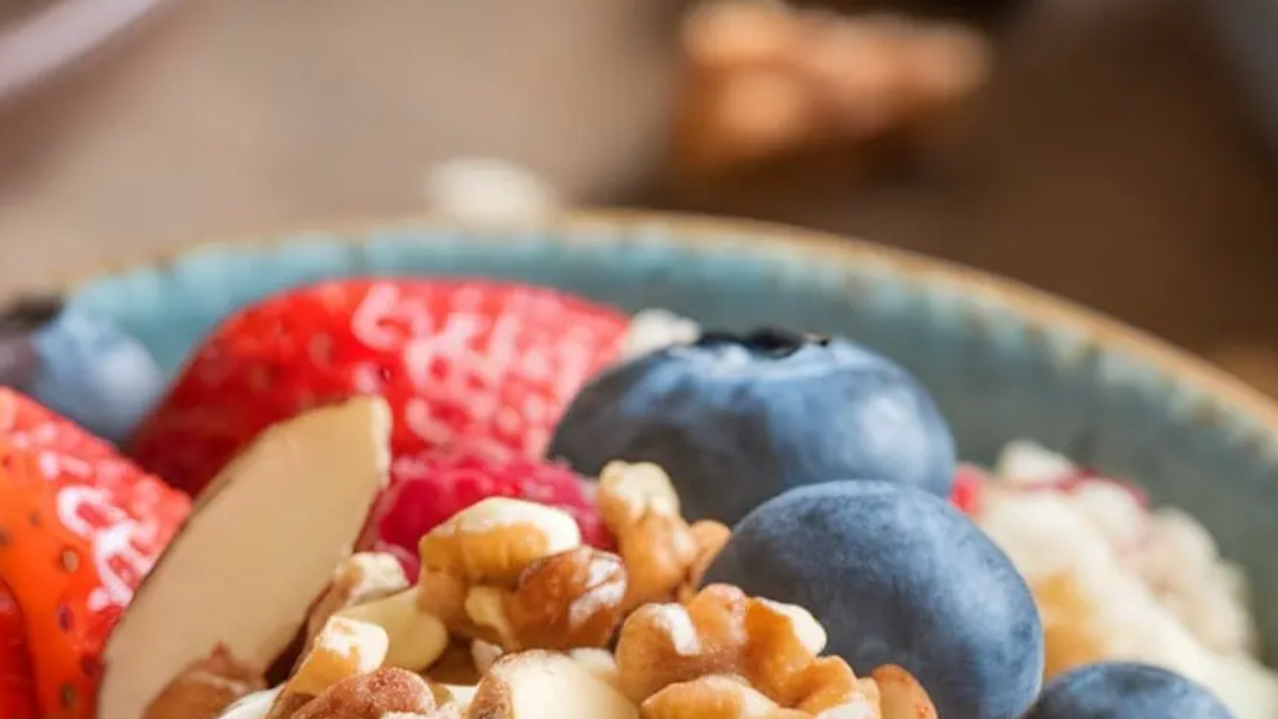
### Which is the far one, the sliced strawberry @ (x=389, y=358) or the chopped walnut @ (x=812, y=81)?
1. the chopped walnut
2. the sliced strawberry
1

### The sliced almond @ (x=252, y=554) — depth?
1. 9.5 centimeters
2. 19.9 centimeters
2

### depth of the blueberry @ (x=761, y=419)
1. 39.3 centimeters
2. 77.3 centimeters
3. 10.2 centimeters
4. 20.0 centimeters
4

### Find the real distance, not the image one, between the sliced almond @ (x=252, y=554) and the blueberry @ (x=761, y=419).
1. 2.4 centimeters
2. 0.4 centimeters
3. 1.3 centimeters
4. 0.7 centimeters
1

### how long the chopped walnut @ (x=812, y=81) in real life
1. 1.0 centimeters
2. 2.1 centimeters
2

